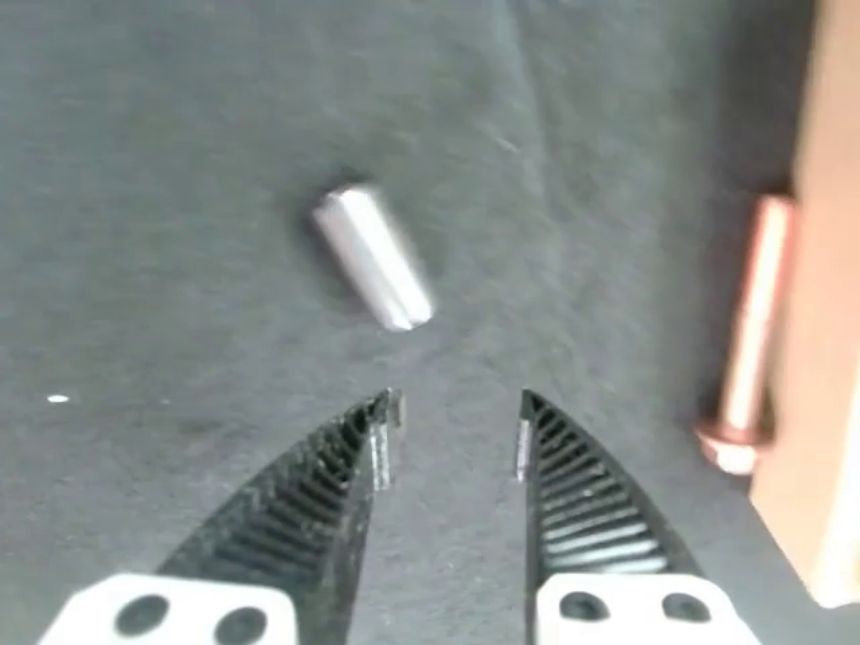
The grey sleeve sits 17.7 cm from the camera.
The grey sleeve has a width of 2.1 cm.
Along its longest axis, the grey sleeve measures 4.8 cm.
